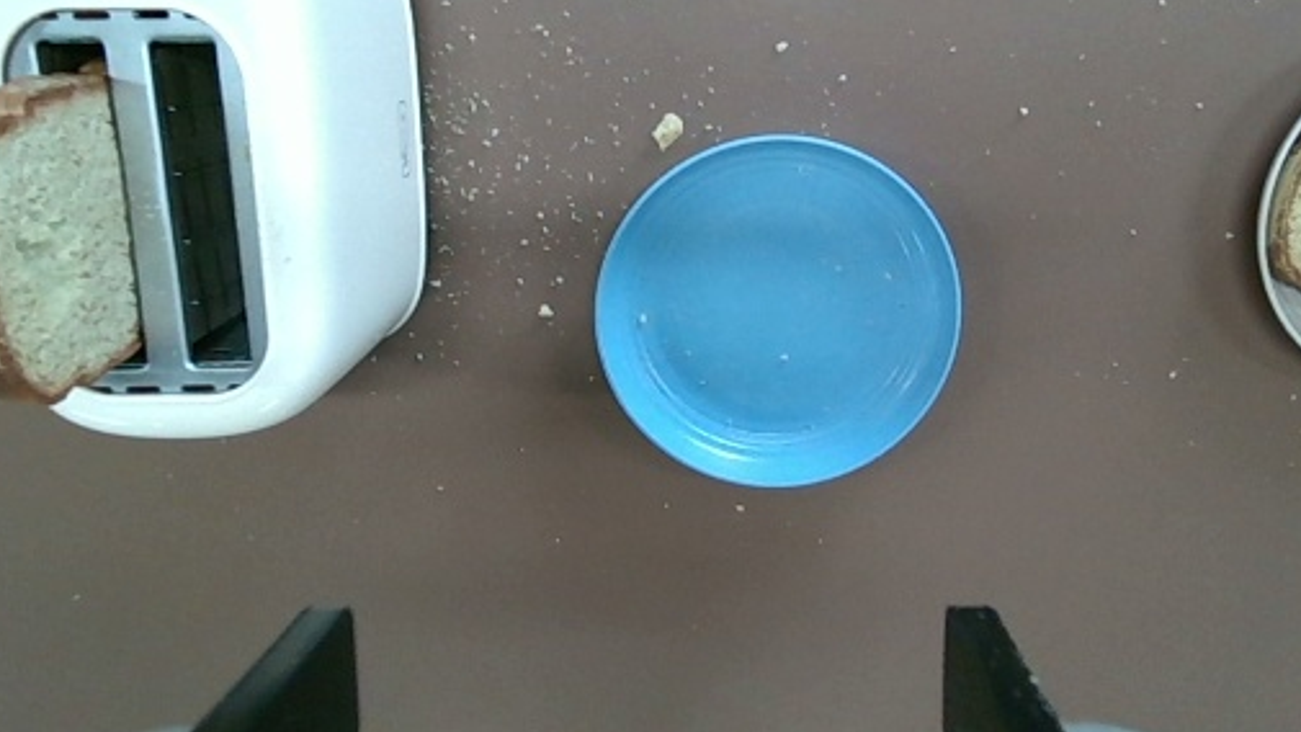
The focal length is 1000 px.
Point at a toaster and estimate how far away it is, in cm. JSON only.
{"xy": [240, 9], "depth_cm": 36.2}
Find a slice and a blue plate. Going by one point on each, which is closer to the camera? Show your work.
Slice: at (24, 220), depth ≈ 32.6 cm
Blue plate: at (779, 279), depth ≈ 55.3 cm
Comparison: 32.6 < 55.3
Closer to the camera: slice
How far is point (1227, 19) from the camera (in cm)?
53.3
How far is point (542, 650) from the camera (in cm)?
60.9
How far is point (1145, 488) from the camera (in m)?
0.595
